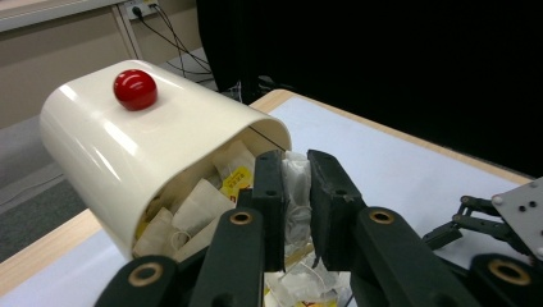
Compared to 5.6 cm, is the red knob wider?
no
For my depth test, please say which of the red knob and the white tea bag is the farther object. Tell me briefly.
That would be the red knob.
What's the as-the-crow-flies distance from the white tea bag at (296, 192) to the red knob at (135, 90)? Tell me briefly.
I'd say 12.7 cm.
